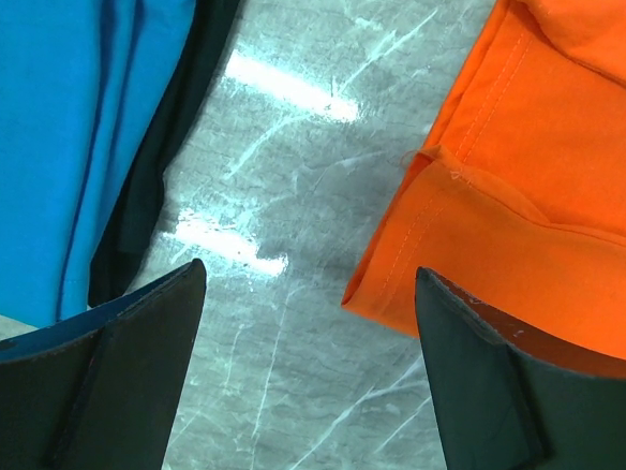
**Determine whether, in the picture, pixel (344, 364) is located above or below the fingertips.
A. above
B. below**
B. below

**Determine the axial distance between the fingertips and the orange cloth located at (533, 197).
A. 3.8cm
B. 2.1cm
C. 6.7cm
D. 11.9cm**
C. 6.7cm

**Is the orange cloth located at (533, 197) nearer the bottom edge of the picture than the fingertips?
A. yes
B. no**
B. no

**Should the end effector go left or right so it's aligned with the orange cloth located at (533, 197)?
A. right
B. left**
A. right

